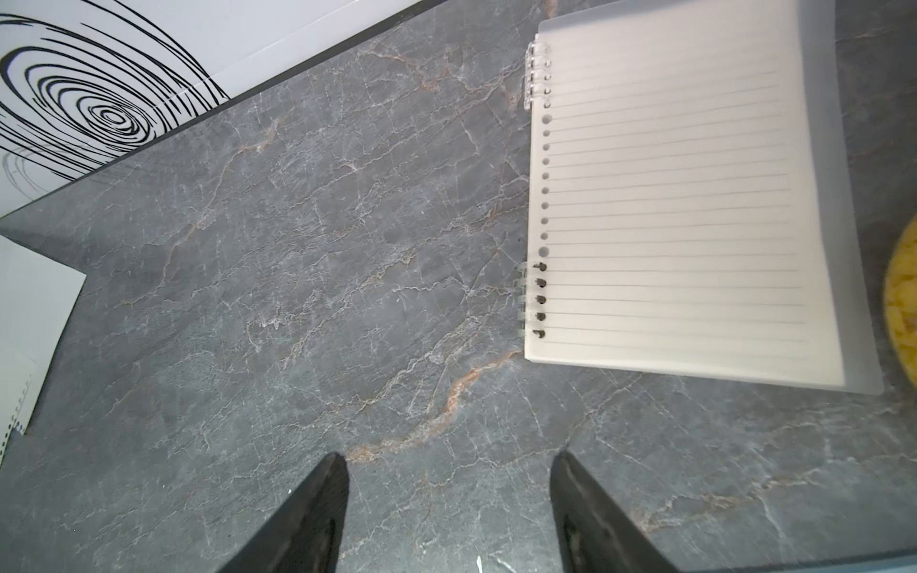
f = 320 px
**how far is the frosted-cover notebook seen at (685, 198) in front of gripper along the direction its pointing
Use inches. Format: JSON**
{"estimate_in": 4.8}

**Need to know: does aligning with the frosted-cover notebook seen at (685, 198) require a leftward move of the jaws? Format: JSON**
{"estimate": false}

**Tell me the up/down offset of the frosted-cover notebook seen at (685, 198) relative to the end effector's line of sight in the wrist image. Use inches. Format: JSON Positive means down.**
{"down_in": -1.9}

